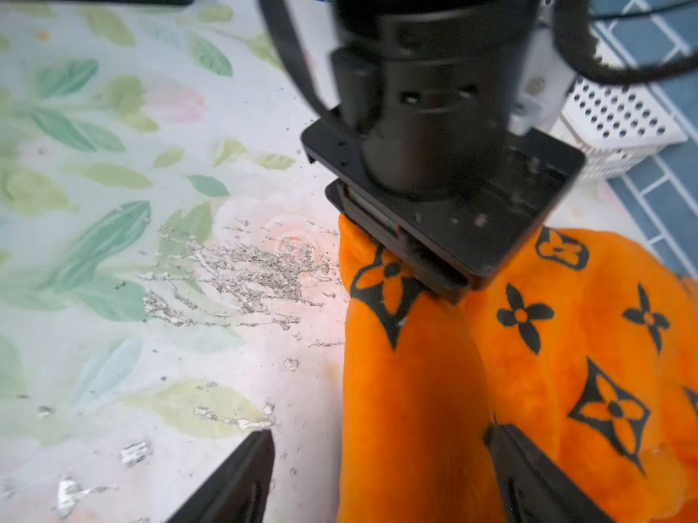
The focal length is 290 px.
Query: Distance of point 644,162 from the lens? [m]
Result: 0.379 metres.
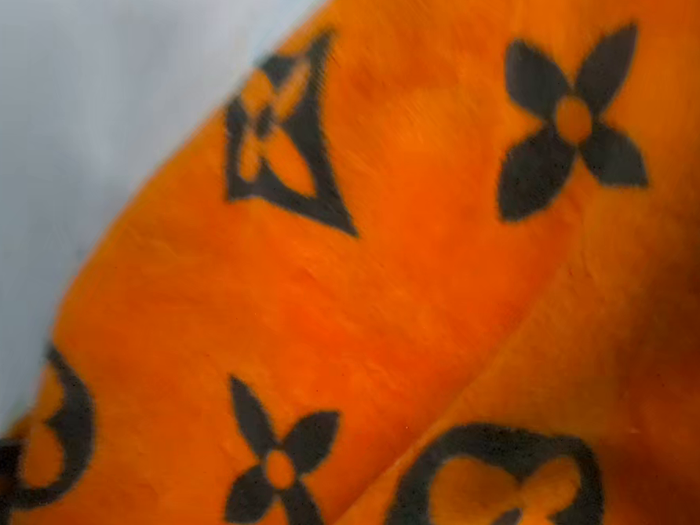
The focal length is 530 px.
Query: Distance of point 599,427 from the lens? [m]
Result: 0.101 metres.
